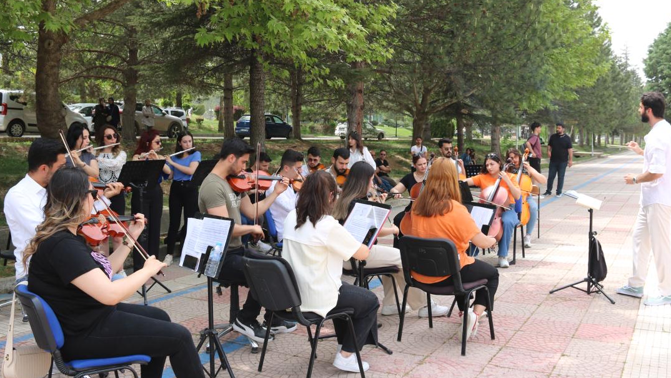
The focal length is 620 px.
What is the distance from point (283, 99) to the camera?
3014cm

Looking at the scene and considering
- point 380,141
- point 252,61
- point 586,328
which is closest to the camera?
point 586,328

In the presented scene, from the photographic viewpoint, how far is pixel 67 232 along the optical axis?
11.0 feet

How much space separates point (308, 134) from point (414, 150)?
37096mm

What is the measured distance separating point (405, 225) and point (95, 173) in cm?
360

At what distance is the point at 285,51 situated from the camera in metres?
12.1

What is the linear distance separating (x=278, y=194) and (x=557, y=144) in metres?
12.7

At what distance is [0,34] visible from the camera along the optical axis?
14.0 meters

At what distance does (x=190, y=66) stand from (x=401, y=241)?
10011mm

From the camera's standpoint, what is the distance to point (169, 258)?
8363mm

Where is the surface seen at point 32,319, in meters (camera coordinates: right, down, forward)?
(-1.63, 0.70, 3.36)

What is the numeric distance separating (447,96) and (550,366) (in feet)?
66.8

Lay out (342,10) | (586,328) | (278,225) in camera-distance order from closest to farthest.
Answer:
(586,328)
(278,225)
(342,10)

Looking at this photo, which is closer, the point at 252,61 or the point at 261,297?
the point at 261,297

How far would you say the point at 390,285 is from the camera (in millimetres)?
6325

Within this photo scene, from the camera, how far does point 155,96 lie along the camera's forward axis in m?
20.8

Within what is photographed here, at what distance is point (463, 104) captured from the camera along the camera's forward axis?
82.9 feet

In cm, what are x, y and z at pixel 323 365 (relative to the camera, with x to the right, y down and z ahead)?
(-10, 139, 491)

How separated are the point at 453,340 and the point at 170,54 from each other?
10.7 meters

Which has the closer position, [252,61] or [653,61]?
[252,61]

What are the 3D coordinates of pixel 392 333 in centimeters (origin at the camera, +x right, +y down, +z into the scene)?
(52, 132, 567)

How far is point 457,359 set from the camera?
4991 mm

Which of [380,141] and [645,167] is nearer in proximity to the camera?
[645,167]
